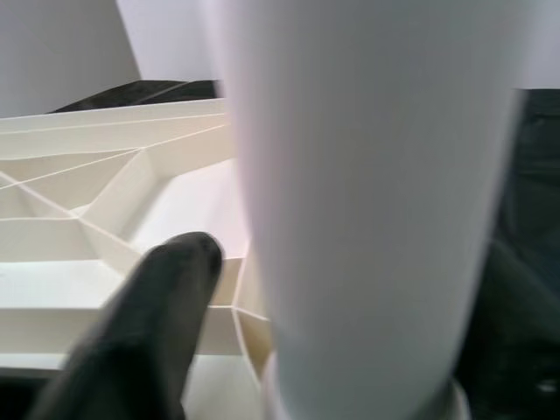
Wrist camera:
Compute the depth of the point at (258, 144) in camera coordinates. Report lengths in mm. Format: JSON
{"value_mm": 51}
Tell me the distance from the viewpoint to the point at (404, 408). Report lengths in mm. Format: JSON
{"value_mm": 61}
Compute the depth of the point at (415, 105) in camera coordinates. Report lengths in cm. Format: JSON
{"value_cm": 4.6}
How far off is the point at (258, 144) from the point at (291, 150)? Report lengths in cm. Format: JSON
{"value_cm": 0.5}
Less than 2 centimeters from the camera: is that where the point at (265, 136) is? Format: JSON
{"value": false}
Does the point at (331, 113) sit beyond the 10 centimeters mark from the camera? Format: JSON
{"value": false}
